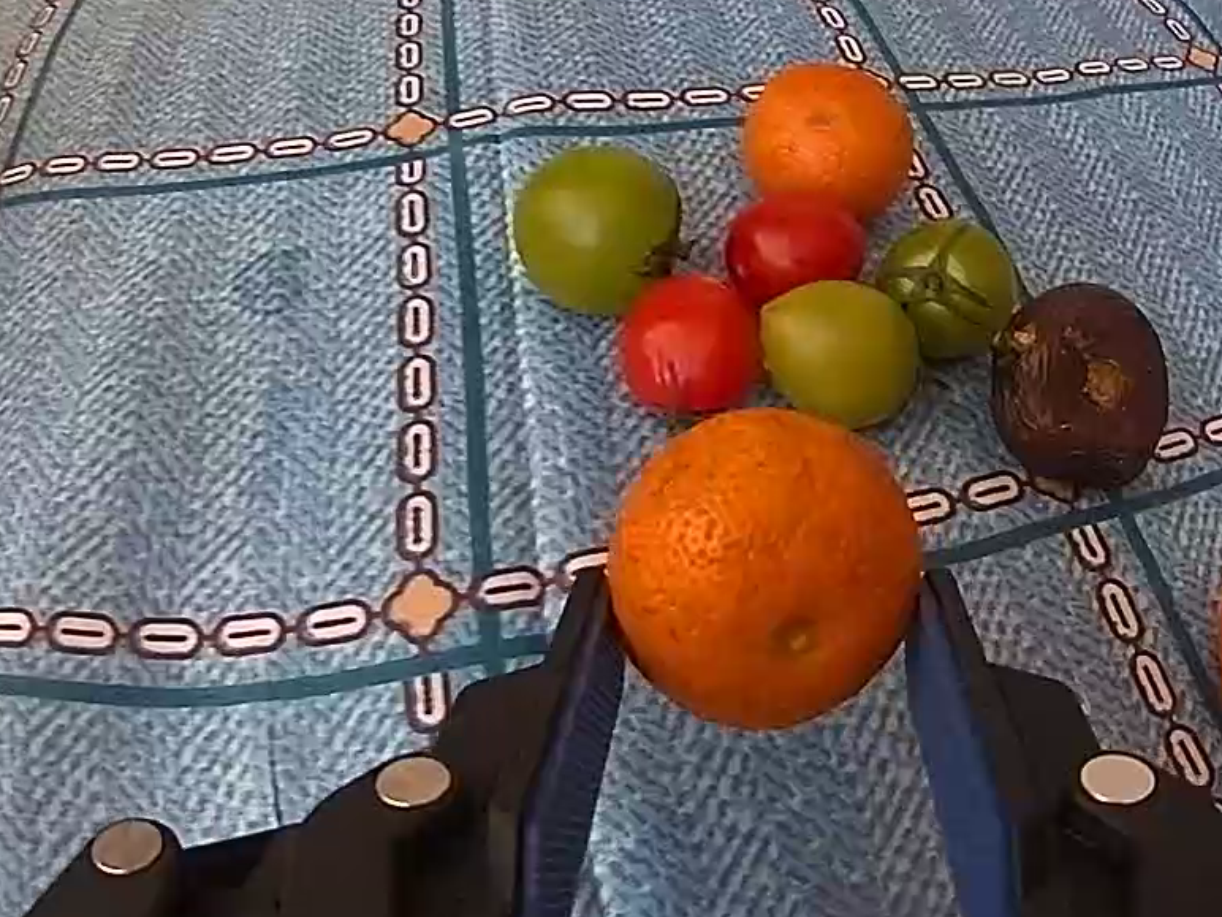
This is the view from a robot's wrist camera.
[request] Can you tell me which is farther away, the large green tomato at (595,214) or the orange at (763,550)? Answer in a sentence.
[reply] The more distant is the large green tomato.
[request] Grasp planning: width of the orange at (763,550), in mm? Tell me briefly.
[reply] Roughly 35 mm.
[request] What would you say the width of the large green tomato at (595,214) is, in mm? Tell me briefly.
[reply] The large green tomato at (595,214): about 34 mm.
